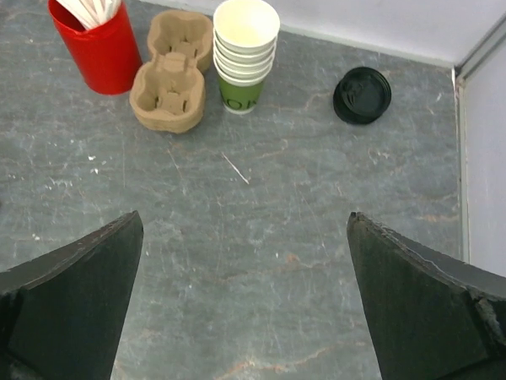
Judging by the image, how wide do you think the black lid is? Answer in cm.
approximately 10.4 centimetres
Which one is less deep in the scene, the cup near column 101, row 46 or the black lid?
the cup
